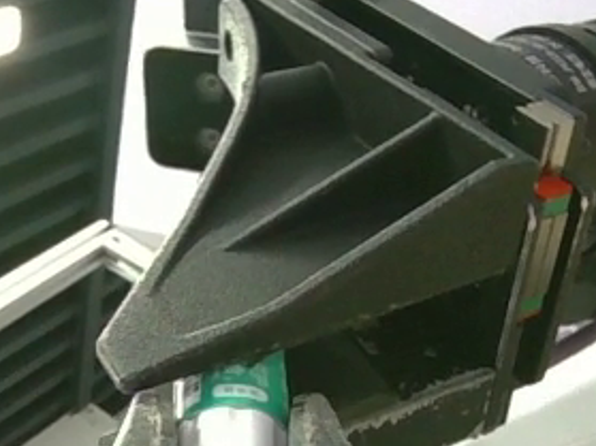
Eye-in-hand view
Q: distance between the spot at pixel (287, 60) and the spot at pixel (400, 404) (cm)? 8.1 cm
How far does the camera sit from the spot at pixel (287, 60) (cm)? 21.1 cm
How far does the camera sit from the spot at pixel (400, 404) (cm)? 18.0 cm
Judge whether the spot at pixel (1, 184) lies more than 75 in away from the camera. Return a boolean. True
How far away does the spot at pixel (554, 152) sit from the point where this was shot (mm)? 177 mm
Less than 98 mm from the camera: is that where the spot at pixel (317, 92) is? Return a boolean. False
